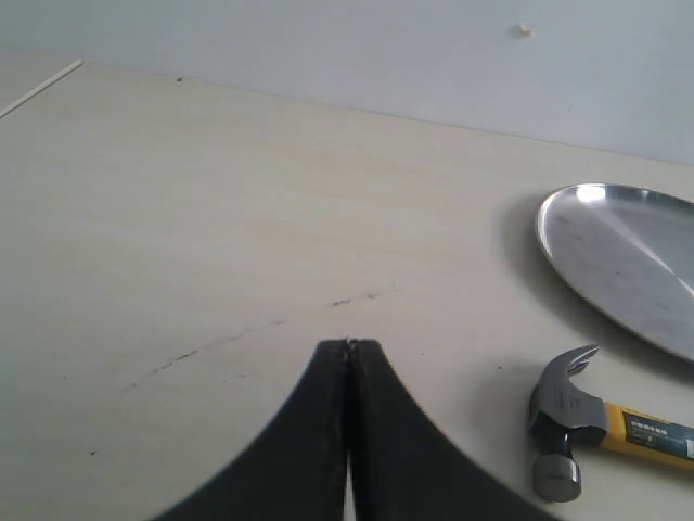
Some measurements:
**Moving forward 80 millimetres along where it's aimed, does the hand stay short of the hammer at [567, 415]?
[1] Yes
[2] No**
1

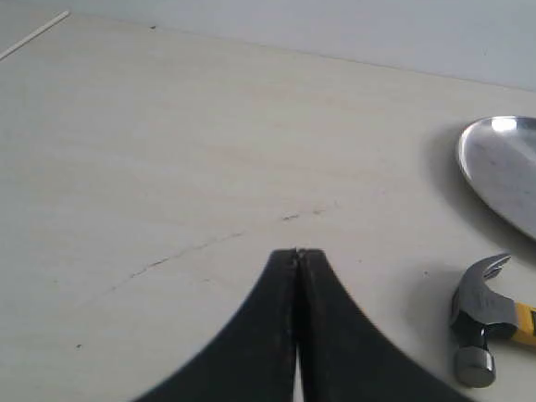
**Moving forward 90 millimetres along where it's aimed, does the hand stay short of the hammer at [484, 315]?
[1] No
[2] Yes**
2

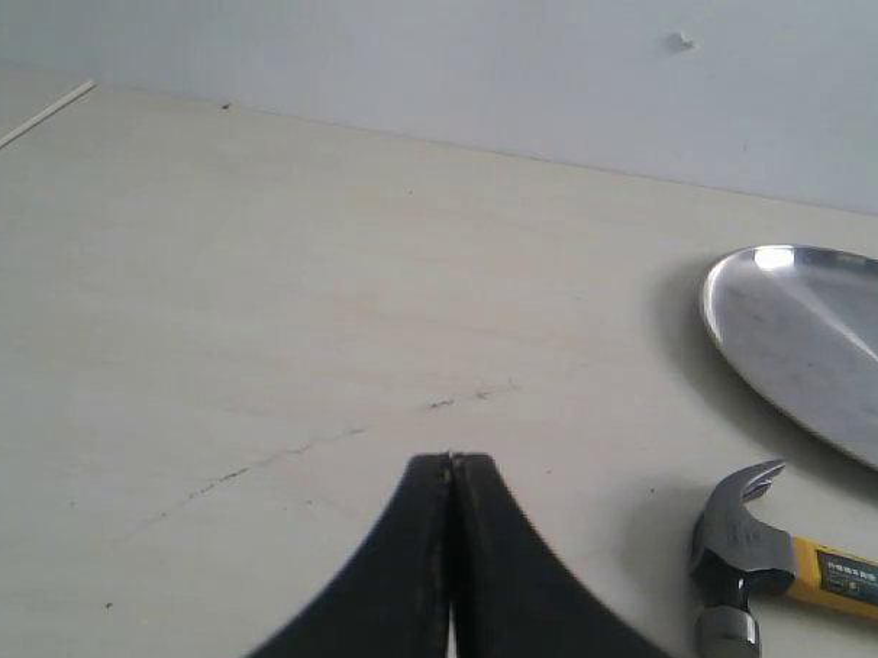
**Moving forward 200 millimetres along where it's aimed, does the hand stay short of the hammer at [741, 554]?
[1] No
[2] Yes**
1

